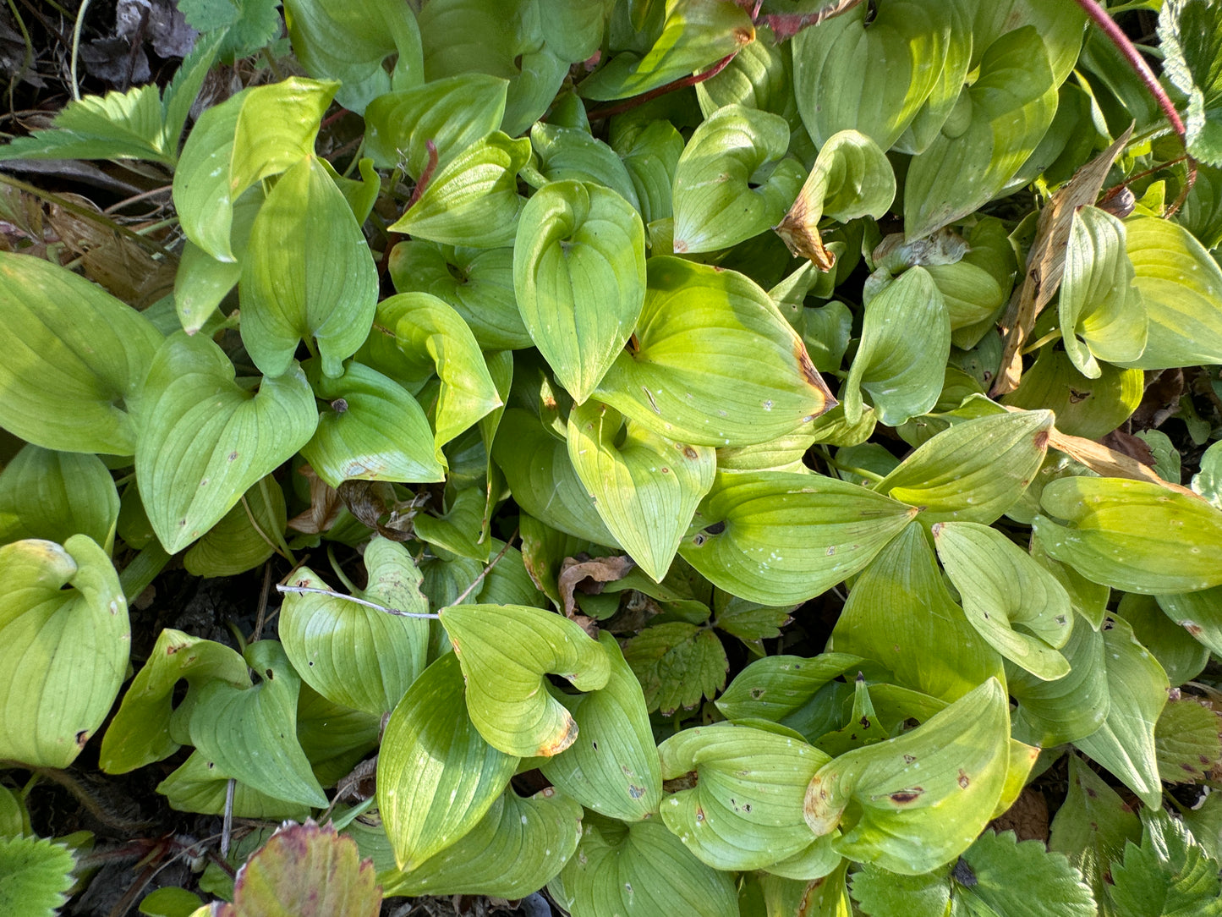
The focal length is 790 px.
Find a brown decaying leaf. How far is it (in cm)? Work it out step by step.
Pixel: (1049, 262)
Edges: (990, 394), (1129, 128)
Apparent size = √((1129 - 990)² + (394 - 128)²) = 300 px
Real size ≈ 8.8 cm
Depth = focal length × real size / apparent size = 790 × 8.8 / 300 = 23.2 cm
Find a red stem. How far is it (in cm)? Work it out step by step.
Pixel: (661, 90)
Edges: (589, 118), (737, 52)
Apparent size = √((737 - 589)² + (118 - 52)²) = 162 px
Real size ≈ 4.5 cm
Depth = focal length × real size / apparent size = 790 × 4.5 / 162 = 21.9 cm
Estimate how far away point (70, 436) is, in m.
0.18
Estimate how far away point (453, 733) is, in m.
0.19
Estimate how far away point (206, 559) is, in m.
0.21
